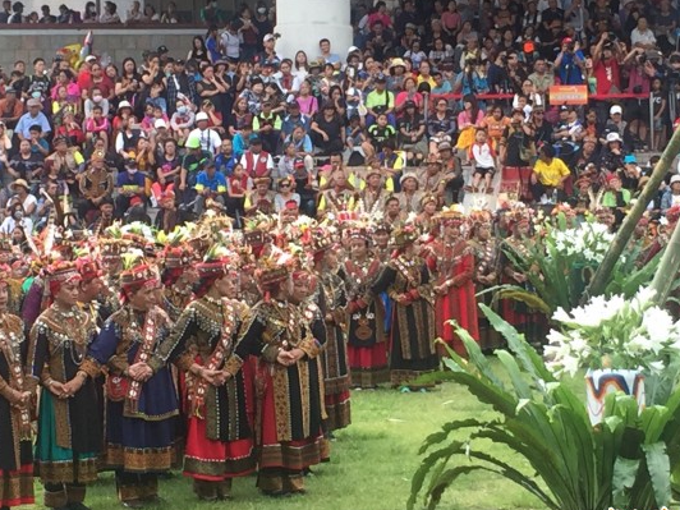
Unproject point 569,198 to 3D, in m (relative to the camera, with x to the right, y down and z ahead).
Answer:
(3.47, -0.85, 24.69)

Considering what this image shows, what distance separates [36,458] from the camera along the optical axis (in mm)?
11635

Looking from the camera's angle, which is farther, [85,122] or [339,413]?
[85,122]

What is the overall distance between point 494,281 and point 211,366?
8702 mm

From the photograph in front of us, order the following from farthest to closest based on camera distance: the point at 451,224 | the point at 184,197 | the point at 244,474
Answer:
the point at 184,197 > the point at 451,224 > the point at 244,474

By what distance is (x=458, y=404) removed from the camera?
16.3 metres

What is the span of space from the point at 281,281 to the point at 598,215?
9486 millimetres

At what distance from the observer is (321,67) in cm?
2873

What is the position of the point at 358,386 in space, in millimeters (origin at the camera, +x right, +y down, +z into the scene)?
(198, 1403, 17371)

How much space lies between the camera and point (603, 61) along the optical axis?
1110 inches

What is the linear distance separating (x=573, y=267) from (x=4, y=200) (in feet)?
33.0

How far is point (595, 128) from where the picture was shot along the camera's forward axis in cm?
2621

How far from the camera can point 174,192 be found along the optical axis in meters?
24.9

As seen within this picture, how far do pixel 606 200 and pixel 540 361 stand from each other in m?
13.5

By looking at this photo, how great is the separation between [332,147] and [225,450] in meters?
15.0

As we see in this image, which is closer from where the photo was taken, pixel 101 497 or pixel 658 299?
pixel 658 299

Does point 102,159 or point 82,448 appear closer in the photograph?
point 82,448

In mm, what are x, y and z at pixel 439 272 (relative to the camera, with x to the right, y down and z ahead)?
(1142, 206, 18801)

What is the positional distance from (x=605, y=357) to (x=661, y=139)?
1850 centimetres

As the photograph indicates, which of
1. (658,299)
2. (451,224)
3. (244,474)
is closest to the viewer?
(658,299)

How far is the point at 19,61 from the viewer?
102 feet

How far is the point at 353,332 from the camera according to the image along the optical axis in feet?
56.6

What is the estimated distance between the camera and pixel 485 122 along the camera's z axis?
2588 cm
